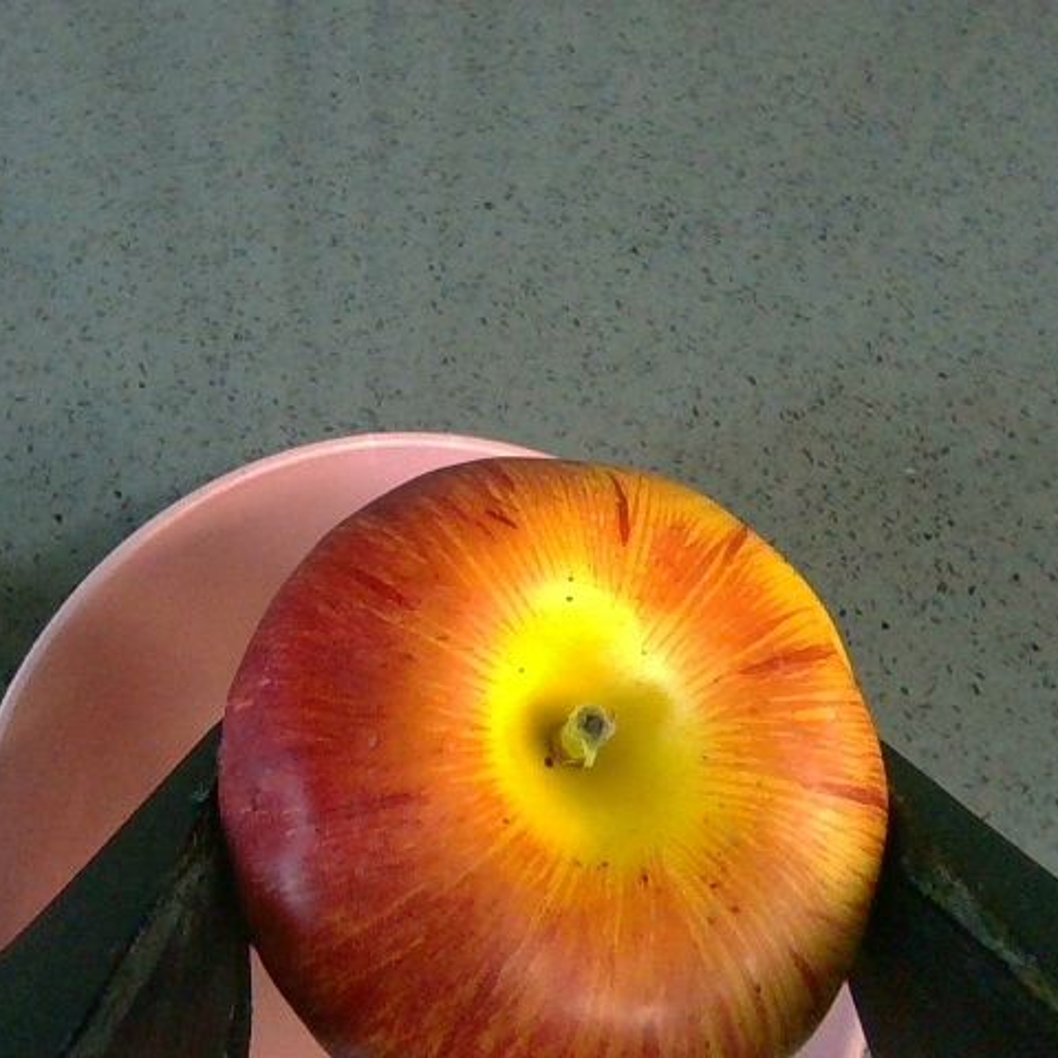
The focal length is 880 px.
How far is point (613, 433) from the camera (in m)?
0.23
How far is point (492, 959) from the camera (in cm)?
6.8
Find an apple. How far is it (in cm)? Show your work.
Position in the image: (554, 799)
Opposite edges: (221, 757), (880, 757)
Size in pixels = 880 − 221 = 659 px
Real size ≈ 6.0 cm
Depth = focal length × real size / size in pixels = 880 × 6.0 / 659 = 8.0 cm
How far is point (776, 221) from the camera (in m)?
0.28
